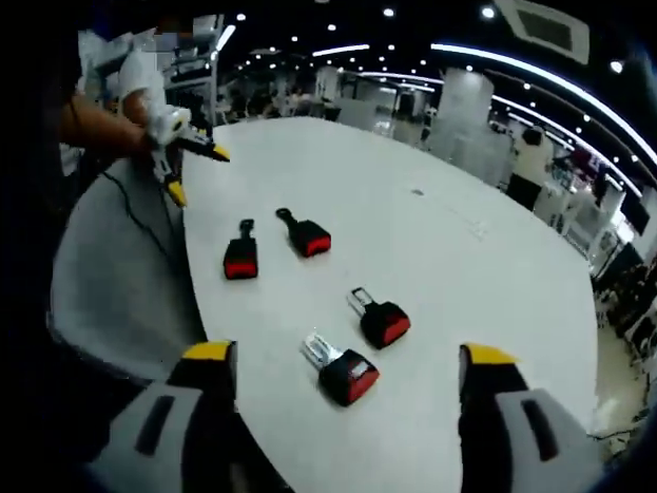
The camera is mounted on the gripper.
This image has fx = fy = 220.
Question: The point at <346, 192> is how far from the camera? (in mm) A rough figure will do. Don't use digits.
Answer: Four hundred thirty-one millimetres

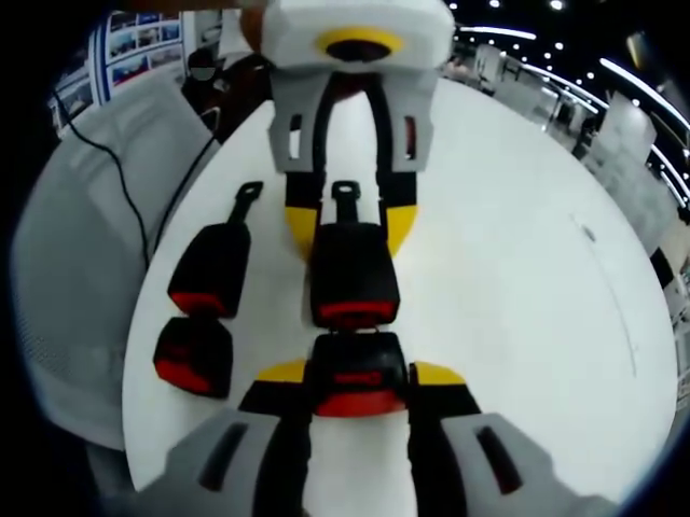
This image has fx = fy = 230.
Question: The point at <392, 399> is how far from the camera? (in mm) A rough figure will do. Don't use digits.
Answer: One hundred one millimetres

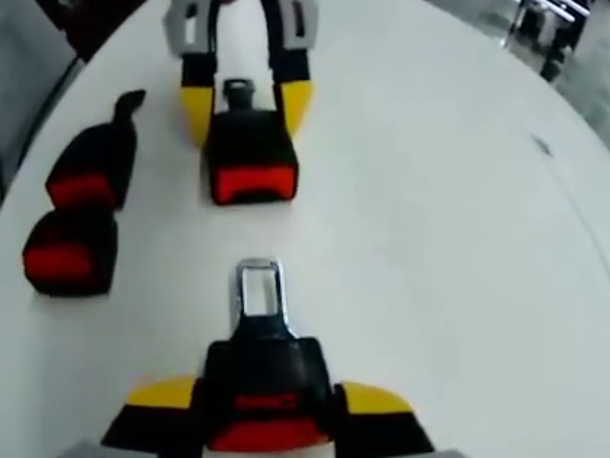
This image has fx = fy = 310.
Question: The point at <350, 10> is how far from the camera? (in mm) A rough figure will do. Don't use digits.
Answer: Five hundred seventy-one millimetres

